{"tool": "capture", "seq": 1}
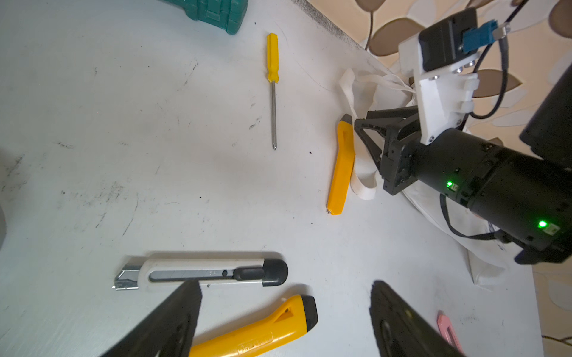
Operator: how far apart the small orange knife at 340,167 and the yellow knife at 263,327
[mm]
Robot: 213
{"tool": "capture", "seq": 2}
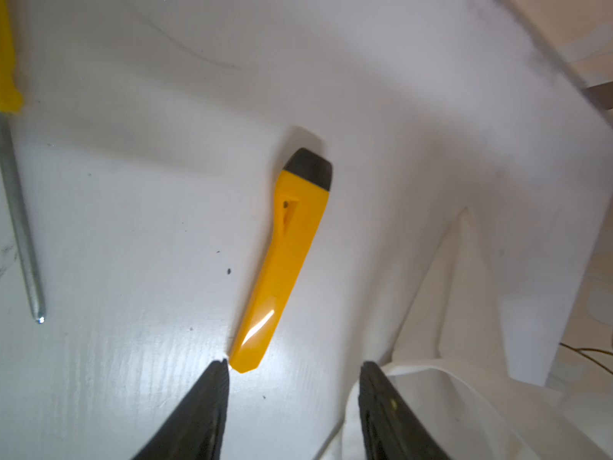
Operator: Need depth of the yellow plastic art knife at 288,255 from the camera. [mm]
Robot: 176
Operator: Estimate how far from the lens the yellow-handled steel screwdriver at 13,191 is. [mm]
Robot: 113
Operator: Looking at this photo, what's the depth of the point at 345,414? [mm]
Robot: 261
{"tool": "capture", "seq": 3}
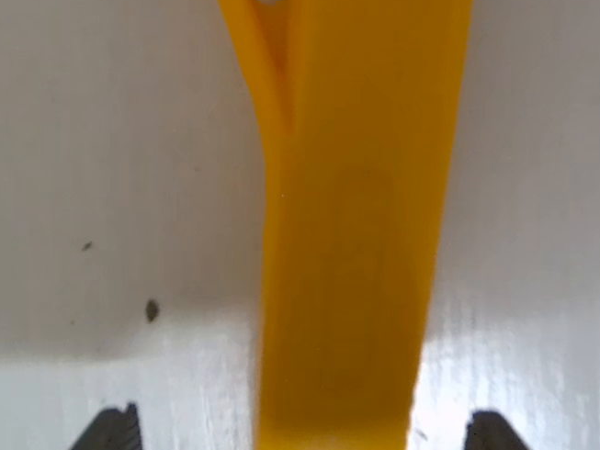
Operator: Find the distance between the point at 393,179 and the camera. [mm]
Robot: 85
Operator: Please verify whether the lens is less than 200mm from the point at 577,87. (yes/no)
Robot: Yes.
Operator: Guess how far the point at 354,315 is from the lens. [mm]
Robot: 93
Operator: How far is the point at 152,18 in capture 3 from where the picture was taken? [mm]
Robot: 94
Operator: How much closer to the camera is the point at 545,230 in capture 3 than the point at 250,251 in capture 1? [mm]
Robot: 124
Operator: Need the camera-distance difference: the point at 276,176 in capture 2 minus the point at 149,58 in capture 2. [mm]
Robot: 47
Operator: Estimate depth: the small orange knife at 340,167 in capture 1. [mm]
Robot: 297
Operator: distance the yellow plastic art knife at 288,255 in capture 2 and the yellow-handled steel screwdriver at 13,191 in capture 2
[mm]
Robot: 144
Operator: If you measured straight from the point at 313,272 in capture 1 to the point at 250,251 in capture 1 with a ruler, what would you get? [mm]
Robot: 88
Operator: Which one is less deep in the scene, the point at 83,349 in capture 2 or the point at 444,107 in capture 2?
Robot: point at 83,349 in capture 2
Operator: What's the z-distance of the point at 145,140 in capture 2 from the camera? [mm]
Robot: 135
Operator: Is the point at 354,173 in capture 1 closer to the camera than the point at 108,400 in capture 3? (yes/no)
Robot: No.
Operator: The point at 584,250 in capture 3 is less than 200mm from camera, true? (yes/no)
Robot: Yes.
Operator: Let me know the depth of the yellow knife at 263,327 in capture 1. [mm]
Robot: 210
